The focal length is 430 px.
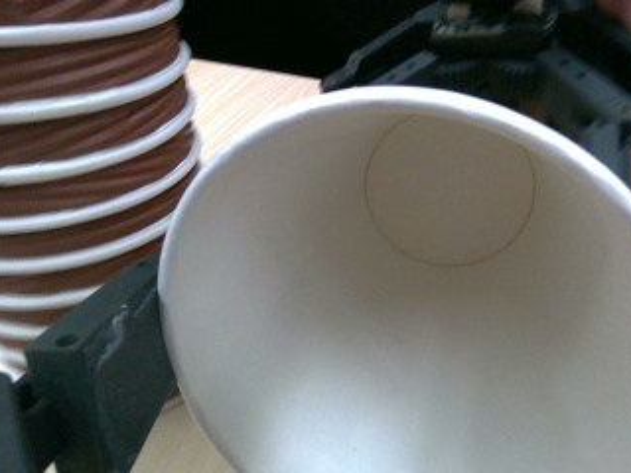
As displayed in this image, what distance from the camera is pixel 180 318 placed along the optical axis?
7.5 centimetres

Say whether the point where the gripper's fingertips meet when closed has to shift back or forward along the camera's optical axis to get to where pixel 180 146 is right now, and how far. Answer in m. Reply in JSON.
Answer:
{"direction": "forward", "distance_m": 0.030}

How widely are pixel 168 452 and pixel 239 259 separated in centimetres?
12.4

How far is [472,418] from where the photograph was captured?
0.279 ft

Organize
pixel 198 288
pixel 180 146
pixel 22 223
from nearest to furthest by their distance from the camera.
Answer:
1. pixel 198 288
2. pixel 22 223
3. pixel 180 146

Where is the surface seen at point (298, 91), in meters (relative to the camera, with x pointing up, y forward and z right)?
(0.169, 0.500, -0.018)

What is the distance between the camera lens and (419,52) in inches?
7.18

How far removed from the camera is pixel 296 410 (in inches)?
3.46

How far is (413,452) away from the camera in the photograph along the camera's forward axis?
0.280 feet

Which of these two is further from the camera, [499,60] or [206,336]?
[499,60]

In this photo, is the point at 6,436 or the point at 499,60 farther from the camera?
the point at 499,60

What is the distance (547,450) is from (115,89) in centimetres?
12.4

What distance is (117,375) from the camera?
0.209 feet

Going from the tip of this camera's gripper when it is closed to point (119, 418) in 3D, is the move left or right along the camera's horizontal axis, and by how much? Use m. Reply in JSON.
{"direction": "left", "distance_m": 0.047}

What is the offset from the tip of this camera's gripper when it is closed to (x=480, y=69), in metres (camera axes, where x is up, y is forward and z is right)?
(0.075, 0.055, 0.048)

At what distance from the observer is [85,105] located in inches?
4.19

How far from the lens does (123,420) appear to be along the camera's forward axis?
6.5 cm

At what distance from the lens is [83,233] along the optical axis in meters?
0.124

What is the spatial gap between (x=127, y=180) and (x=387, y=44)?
0.404ft

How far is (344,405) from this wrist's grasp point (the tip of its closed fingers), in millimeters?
38

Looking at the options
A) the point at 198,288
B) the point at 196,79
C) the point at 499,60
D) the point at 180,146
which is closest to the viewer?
the point at 198,288

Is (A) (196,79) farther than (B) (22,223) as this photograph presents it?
Yes

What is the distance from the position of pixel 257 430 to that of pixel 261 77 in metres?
0.507

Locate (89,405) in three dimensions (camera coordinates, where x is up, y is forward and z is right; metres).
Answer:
(-0.023, 0.059, -0.030)

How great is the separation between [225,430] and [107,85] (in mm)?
86

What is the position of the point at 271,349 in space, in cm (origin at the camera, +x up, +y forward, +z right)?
(-2.3, 8.9, -0.9)
